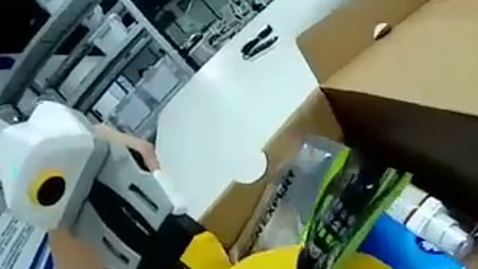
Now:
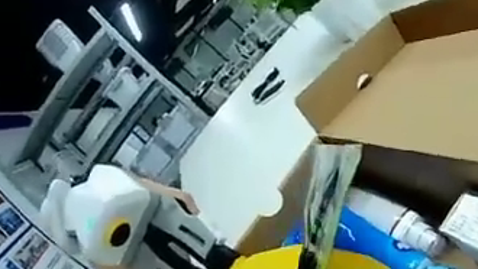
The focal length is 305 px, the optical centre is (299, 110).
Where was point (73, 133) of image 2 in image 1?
[55, 79]
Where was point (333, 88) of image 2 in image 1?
[344, 34]
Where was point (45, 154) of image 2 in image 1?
[25, 98]
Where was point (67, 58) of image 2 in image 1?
[56, 0]
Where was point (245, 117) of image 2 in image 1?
[232, 73]
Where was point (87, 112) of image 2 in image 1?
[72, 58]
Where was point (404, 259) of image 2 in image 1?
[435, 267]
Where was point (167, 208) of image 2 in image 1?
[117, 161]
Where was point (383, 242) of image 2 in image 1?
[402, 239]
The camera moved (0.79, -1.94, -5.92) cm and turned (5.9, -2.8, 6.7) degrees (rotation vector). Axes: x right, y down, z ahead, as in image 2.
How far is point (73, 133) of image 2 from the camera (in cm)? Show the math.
Same point in image 1: (55, 79)
Lens distortion: too large to triangulate
Estimated depth: about 270.0 cm
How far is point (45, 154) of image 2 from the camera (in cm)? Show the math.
Same point in image 1: (25, 98)
Lens distortion: too large to triangulate
Estimated depth: about 216.3 cm
